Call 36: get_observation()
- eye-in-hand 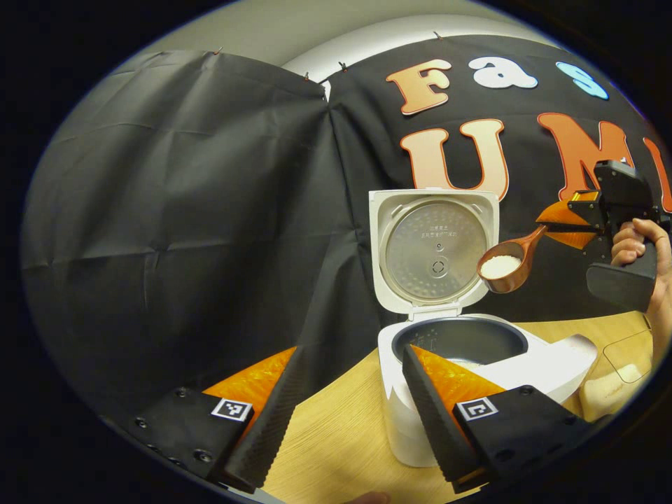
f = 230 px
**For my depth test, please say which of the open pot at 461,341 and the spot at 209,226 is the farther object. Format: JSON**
{"result": "spot at 209,226"}

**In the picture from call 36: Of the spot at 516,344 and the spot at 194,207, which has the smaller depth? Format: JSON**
{"result": "spot at 516,344"}

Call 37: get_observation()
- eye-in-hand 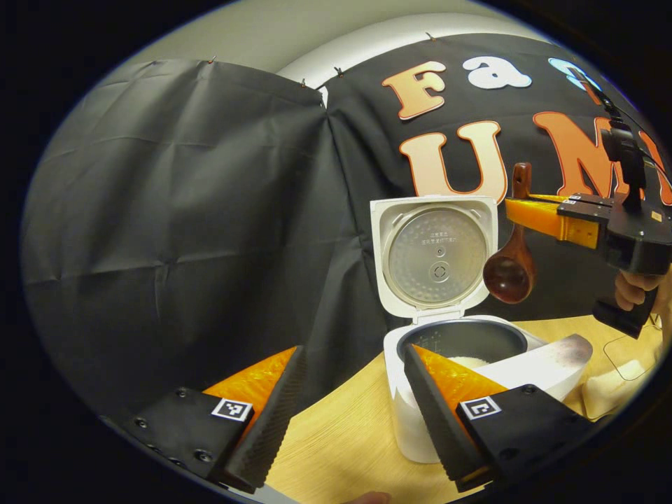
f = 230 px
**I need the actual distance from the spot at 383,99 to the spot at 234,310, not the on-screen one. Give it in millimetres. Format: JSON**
{"result_mm": 961}

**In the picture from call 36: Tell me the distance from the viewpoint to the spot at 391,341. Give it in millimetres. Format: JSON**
{"result_mm": 300}

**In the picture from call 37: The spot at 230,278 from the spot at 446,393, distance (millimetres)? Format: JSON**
{"result_mm": 579}

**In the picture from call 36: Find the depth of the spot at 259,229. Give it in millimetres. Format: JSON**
{"result_mm": 609}

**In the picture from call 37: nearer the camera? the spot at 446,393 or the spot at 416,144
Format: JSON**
{"result": "spot at 446,393"}

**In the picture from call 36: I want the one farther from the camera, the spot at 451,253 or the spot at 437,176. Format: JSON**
{"result": "spot at 437,176"}

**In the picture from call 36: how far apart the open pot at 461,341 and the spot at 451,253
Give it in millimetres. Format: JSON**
{"result_mm": 189}

